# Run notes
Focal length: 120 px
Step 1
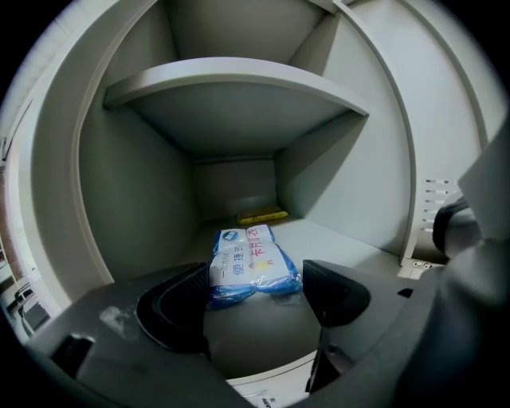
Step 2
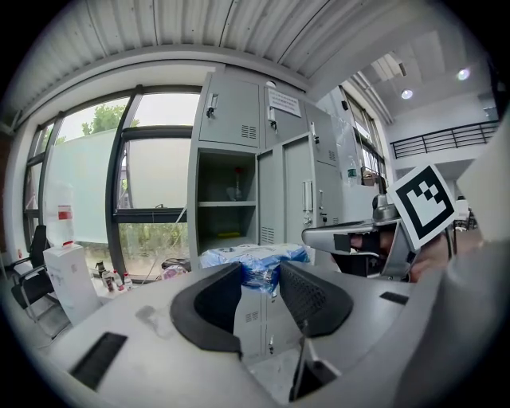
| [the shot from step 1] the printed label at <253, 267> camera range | 113 mm. |
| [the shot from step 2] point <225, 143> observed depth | 450 mm. |
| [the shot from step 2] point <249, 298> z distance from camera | 473 mm. |
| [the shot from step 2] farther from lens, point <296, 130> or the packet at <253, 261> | Point <296, 130>. |
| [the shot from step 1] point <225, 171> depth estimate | 392 mm. |
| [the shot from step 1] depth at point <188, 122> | 139 mm. |
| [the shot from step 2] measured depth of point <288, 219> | 397 mm. |
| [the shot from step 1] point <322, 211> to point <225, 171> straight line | 316 mm. |
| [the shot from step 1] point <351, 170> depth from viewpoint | 162 mm. |
